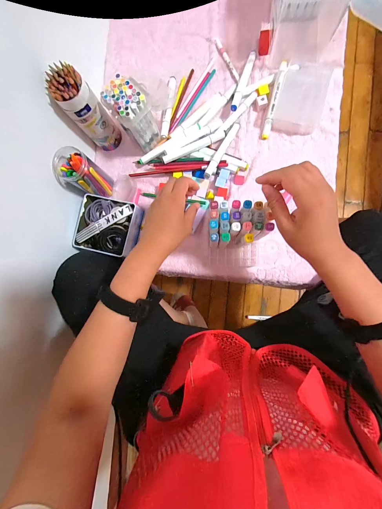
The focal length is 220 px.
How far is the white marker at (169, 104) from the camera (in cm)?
51.2
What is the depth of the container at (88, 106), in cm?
46.1
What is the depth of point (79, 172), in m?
0.434
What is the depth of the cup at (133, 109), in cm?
46.1
